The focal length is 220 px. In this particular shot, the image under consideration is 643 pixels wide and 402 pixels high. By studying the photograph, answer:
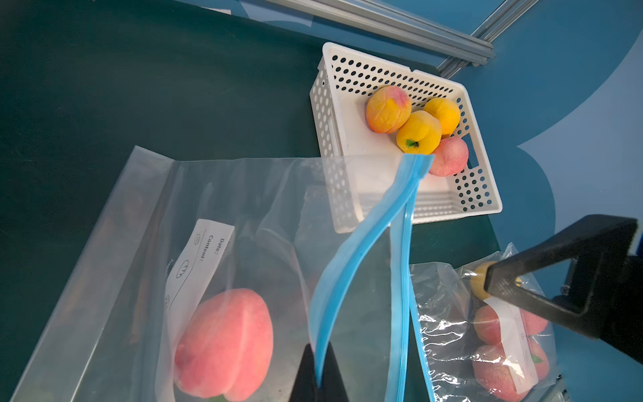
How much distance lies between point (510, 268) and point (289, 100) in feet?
1.104

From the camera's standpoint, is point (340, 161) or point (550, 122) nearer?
point (340, 161)

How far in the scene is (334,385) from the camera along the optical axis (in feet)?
0.226

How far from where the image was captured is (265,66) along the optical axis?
35.0 cm

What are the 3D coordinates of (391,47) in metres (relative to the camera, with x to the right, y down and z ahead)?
(0.160, -0.342, 0.488)

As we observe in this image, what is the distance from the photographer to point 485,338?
0.356m

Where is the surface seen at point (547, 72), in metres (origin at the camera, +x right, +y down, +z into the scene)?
(0.449, -0.263, 0.440)

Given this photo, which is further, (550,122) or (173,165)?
(550,122)

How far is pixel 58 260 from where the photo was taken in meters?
0.208

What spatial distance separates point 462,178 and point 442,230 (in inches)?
4.48

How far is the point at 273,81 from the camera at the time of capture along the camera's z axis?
35.0cm

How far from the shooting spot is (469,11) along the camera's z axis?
1.494ft

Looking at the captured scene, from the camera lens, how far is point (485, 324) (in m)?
0.356

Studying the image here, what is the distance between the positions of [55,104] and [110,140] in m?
0.056

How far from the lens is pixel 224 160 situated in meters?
0.292

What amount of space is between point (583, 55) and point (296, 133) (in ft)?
1.727

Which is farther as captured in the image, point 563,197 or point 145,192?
point 563,197
